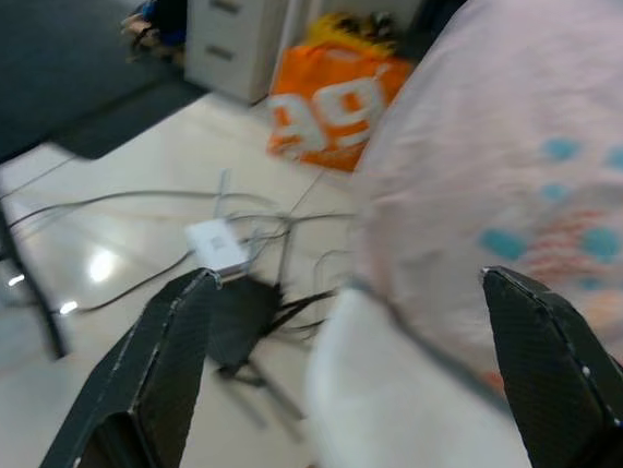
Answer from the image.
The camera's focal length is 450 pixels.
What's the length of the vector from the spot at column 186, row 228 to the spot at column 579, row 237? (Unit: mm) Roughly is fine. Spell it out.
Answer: Eight hundred forty-six millimetres.
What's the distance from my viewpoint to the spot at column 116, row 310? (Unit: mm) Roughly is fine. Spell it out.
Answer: Eight hundred eighty-four millimetres.
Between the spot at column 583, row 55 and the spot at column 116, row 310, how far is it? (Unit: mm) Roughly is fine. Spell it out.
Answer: Eight hundred fifty-eight millimetres.
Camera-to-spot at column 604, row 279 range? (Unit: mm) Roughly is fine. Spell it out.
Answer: Three hundred fifty-seven millimetres.
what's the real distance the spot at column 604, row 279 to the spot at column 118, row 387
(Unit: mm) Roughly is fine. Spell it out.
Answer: Three hundred ninety-five millimetres.
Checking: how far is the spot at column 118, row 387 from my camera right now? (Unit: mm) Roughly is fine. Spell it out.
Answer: Seventy millimetres.
